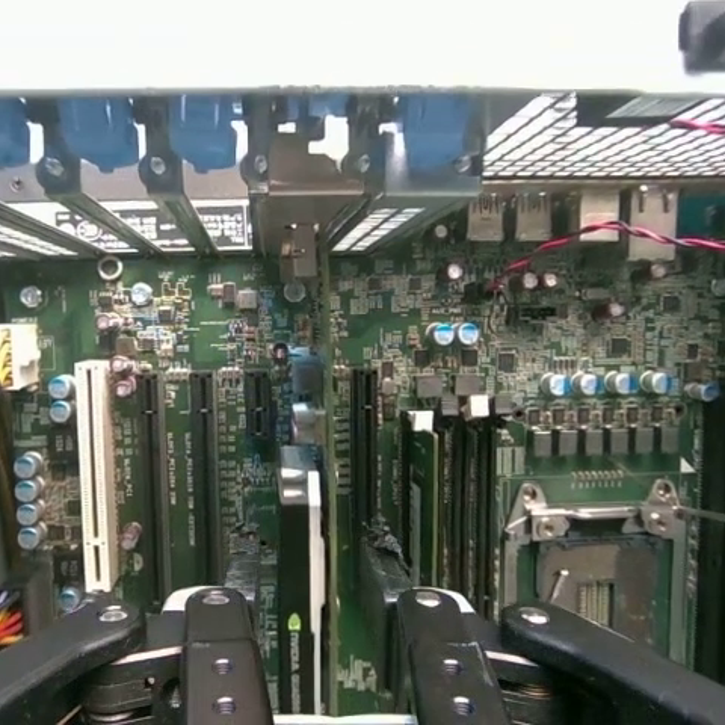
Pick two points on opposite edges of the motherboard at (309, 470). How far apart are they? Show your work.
True size ≈ 27.2 cm
Edge pixels: (20, 511), (702, 415)
Size in the image = √((702 − 20)² + (511 − 415)²) = 689 px
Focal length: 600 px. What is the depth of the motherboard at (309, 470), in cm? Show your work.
Depth = focal length × true size / size in the image = 600 × 27.2 / 689 = 23.7 cm
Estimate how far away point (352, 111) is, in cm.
11.5
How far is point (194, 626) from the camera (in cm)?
9.6
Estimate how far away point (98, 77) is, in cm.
7.6
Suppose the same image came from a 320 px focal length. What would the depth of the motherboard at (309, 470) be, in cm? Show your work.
Depth = focal length × true size / size in the image = 320 × 27.2 / 689 = 12.6 cm
